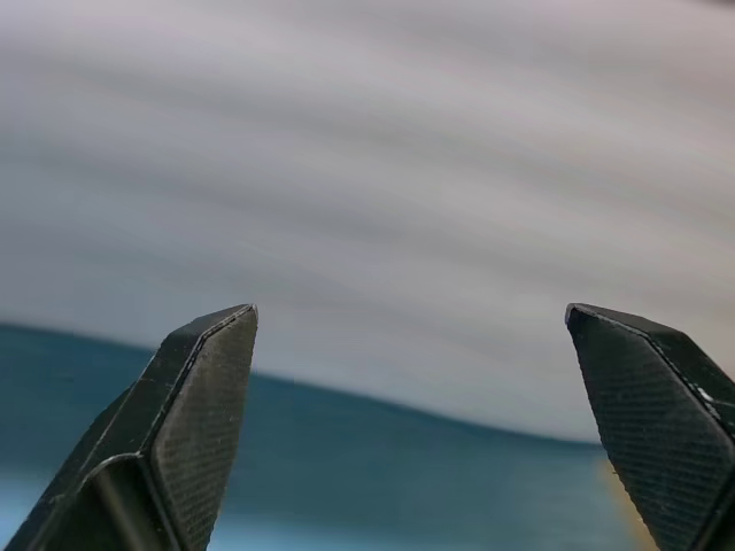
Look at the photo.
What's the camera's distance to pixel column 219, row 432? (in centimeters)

7.8 centimeters.

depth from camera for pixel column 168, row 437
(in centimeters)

That's 6.2 centimeters.

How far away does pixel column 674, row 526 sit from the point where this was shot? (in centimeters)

6.7 centimeters or so.

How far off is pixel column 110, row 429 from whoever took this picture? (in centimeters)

The camera is 6.1 centimeters from pixel column 110, row 429.

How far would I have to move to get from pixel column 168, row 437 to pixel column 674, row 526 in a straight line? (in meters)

Roughly 0.076 meters in a straight line.

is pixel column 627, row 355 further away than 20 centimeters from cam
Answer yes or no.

No.

